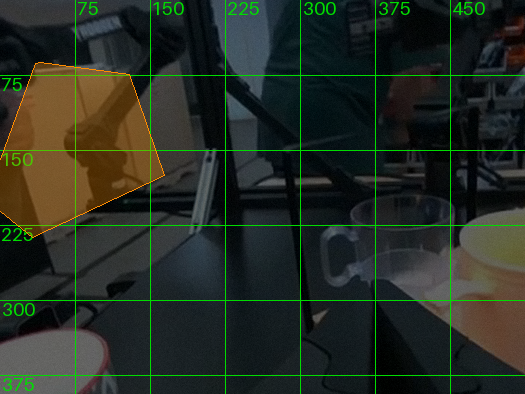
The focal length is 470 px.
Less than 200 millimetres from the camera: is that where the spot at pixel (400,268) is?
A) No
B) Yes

A) No

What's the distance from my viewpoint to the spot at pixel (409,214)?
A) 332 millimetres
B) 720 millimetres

A) 332 millimetres

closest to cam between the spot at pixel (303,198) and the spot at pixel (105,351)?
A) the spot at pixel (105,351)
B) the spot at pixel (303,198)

A) the spot at pixel (105,351)

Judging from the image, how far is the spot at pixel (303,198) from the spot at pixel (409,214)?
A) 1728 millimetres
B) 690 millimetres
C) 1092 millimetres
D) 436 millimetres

D) 436 millimetres

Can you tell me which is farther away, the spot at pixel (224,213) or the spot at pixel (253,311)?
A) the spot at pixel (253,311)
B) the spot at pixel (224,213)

B) the spot at pixel (224,213)

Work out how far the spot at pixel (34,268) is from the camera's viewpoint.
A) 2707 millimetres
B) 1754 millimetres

A) 2707 millimetres

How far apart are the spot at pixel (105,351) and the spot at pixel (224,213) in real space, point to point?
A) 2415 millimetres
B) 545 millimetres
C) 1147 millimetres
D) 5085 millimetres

B) 545 millimetres

